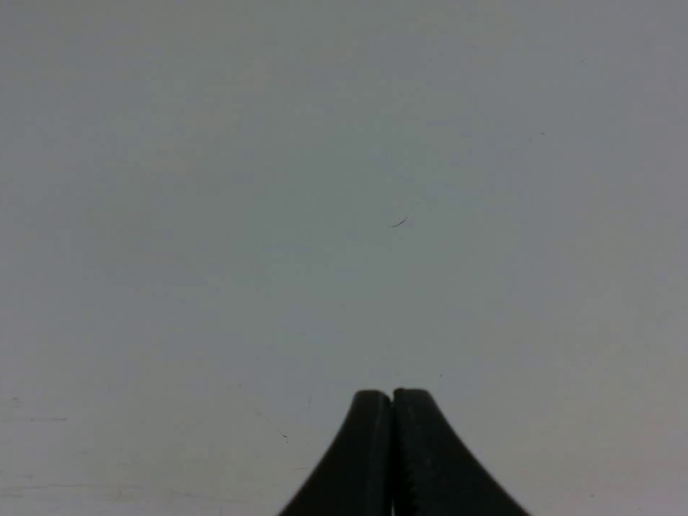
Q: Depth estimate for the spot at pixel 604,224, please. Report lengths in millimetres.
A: Approximately 685 millimetres.
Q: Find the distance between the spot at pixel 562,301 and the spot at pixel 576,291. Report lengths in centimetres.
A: Approximately 1.8 centimetres.
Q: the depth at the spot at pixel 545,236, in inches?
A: Approximately 27.3 inches.
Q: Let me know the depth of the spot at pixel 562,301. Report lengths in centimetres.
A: Approximately 69.6 centimetres.
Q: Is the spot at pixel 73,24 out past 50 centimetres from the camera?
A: Yes.
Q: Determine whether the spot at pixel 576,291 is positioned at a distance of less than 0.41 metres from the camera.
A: No.
